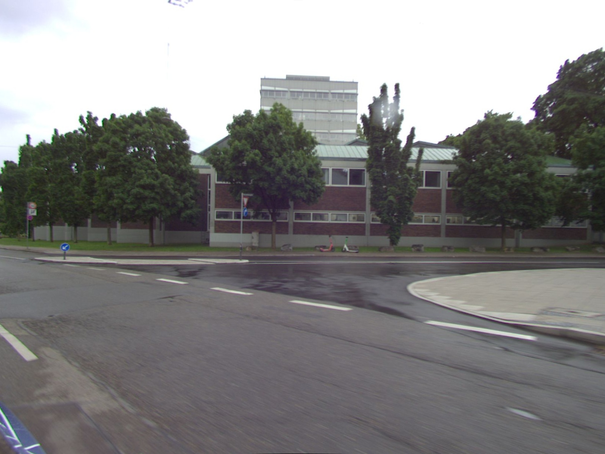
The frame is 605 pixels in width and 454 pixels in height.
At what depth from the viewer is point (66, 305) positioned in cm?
943

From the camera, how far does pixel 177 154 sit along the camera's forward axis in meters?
33.0

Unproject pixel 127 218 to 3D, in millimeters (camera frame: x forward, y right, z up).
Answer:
(31147, -14495, 647)

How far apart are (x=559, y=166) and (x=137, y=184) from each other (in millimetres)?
38069

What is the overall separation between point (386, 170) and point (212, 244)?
646 inches

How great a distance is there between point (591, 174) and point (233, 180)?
2750 cm

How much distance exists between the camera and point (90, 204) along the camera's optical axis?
39047mm

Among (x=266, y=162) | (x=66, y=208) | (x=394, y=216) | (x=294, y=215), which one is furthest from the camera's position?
(x=66, y=208)

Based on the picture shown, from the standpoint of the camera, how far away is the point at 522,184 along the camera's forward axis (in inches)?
1064

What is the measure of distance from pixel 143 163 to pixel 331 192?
1789cm

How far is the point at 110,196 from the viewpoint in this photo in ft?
102

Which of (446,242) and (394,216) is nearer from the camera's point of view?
(394,216)

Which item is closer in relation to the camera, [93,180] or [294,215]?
[294,215]

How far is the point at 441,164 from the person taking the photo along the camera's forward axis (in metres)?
32.0

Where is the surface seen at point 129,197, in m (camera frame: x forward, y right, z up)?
(30.78, -14.15, 2.32)

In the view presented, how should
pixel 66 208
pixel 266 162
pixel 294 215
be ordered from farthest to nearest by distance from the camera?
pixel 66 208
pixel 294 215
pixel 266 162

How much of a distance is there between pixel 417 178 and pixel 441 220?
6623 mm

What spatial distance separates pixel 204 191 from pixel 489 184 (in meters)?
27.7

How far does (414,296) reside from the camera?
10.9 metres

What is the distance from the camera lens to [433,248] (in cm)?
3511

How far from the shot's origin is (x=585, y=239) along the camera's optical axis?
35926 mm

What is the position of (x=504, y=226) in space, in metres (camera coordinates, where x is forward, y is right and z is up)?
(35.47, 18.92, 0.02)
